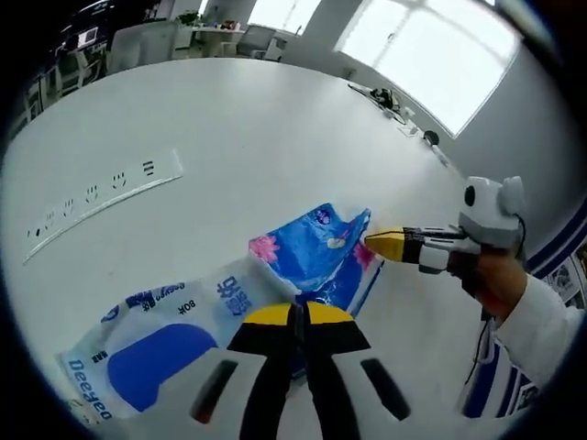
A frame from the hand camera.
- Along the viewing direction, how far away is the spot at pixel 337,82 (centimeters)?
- 84.2 cm
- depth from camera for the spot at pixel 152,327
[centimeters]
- 9.0 cm
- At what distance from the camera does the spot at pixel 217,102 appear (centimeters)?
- 29.7 cm
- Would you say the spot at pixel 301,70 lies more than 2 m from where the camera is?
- no
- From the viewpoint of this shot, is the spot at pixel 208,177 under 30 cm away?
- yes
